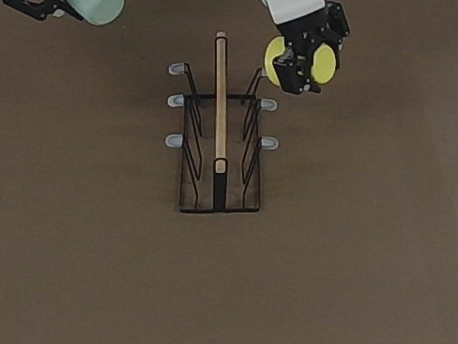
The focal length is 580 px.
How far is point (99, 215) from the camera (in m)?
0.94
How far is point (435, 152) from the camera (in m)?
1.01
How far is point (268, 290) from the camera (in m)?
0.87
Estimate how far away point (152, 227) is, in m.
0.92
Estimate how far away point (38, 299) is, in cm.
85.7
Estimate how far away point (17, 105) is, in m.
1.06
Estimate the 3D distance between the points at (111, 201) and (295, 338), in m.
0.36
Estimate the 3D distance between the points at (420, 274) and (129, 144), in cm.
52.0
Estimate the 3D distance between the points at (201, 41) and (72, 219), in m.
0.43
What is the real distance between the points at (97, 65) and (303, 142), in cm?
42.0
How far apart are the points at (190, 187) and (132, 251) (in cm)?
13.9
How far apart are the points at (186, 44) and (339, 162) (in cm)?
37.9
